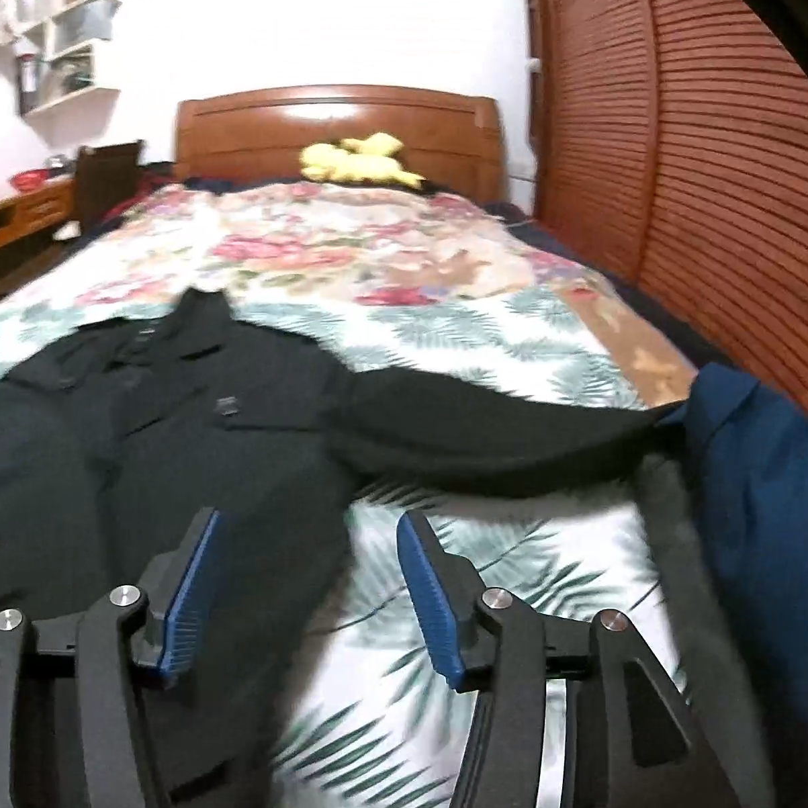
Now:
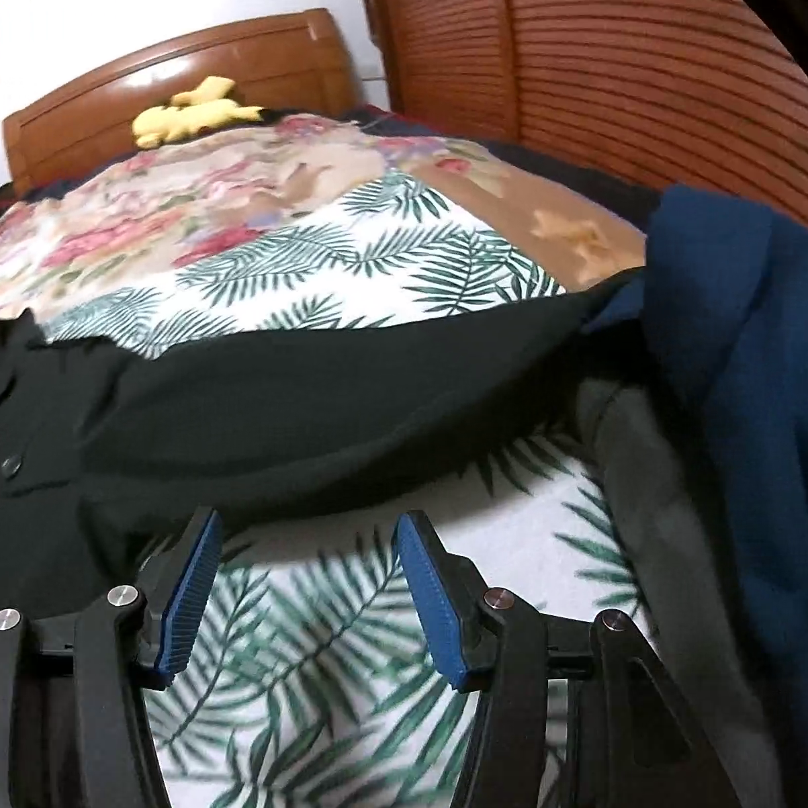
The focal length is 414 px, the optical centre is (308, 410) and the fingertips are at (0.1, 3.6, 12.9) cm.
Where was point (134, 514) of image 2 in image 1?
[380, 463]
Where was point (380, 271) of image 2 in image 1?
[529, 361]
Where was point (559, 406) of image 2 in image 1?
[629, 470]
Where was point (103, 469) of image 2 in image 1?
[346, 429]
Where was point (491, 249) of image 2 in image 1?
[605, 369]
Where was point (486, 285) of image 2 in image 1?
[597, 392]
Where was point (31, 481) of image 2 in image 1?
[257, 422]
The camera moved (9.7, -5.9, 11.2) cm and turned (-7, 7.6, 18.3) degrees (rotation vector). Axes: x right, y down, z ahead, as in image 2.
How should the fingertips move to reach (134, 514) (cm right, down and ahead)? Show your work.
Match in image 1: (380, 463)
Lens distortion: too large to triangulate
Depth ≈ 18.5 cm
Right of the camera ≈ -8.5 cm
Down from the camera ≈ 5.1 cm
From the fingertips = (right, down, depth) - fingertips = (-8.5, 5.1, 18.5) - (0.1, 3.6, 12.9) = (-8.6, 1.5, 5.6) cm
Between the fingers? no
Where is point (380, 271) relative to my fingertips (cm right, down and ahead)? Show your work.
Match in image 1: (529, 361)
Lens distortion: too large to triangulate
Depth ≈ 31.7 cm
Right of the camera ≈ 5.8 cm
Down from the camera ≈ -11.2 cm
From the fingertips = (right, down, depth) - fingertips = (5.8, -11.2, 31.7) - (0.1, 3.6, 12.9) = (5.7, -14.8, 18.8) cm
Between the fingers? no
